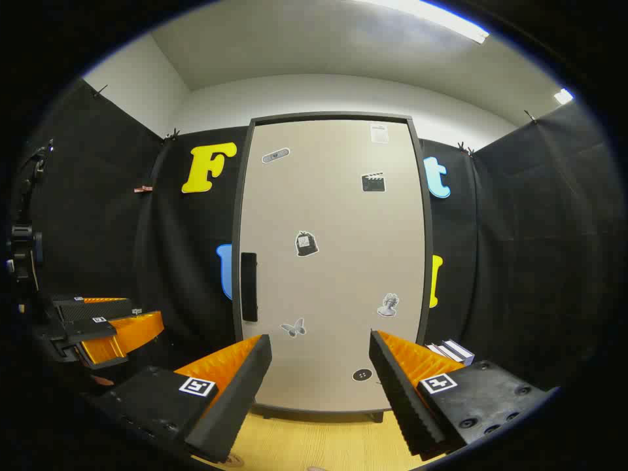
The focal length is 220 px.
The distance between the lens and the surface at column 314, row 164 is 376 mm.
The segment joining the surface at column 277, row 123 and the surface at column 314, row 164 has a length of 165 mm.
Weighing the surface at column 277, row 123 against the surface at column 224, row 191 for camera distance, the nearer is the surface at column 277, row 123.
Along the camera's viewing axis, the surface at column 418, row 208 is 326 mm out.
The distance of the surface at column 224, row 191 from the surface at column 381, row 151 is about 736 mm.
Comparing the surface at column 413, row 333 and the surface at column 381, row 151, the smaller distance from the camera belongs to the surface at column 413, row 333.
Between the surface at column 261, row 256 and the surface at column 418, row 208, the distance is 292 mm.
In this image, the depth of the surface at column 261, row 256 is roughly 363 mm.
